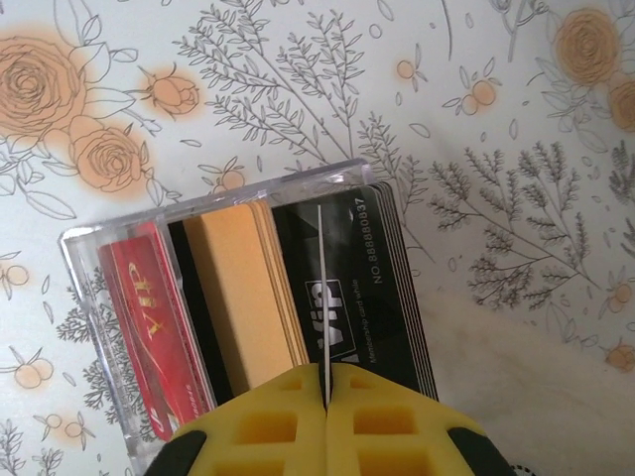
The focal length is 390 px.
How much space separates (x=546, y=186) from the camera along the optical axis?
20.4cm

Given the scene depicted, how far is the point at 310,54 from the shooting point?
17.6 cm

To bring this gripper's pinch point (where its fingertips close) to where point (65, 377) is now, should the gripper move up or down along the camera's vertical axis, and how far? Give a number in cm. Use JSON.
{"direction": "down", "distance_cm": 2.5}

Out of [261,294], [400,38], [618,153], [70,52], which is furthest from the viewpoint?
[618,153]

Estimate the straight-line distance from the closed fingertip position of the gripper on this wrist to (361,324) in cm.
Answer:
2.8

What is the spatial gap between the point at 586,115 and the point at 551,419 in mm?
169

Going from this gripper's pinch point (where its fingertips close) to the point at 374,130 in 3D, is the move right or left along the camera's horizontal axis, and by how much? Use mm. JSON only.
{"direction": "right", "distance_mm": 25}

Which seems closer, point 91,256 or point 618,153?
point 91,256

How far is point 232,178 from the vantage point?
0.17 metres

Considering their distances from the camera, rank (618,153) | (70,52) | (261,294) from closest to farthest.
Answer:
(261,294) → (70,52) → (618,153)

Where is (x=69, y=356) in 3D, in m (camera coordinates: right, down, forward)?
(-0.109, 0.052, 0.167)

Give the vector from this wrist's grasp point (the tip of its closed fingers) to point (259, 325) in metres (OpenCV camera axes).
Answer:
(-0.020, -0.009, 0.025)

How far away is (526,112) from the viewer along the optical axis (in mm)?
199

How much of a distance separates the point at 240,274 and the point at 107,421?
11.5 centimetres

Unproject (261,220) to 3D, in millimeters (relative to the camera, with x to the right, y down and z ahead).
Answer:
(-17, -5, 114)

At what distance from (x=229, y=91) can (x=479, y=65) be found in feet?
0.41

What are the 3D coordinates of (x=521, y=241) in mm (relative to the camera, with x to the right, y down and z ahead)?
(106, 2, 204)

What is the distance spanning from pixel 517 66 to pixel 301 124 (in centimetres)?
11.6

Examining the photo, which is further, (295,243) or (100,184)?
(100,184)

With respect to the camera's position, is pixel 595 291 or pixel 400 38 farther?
pixel 595 291

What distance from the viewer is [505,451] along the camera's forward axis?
21.2 cm

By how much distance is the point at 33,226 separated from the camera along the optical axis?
161 millimetres

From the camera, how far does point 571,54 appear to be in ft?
0.66

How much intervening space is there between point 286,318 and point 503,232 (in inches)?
5.47

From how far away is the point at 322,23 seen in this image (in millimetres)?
176

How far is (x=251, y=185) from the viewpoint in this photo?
17.5 centimetres

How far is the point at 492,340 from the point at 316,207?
142 millimetres
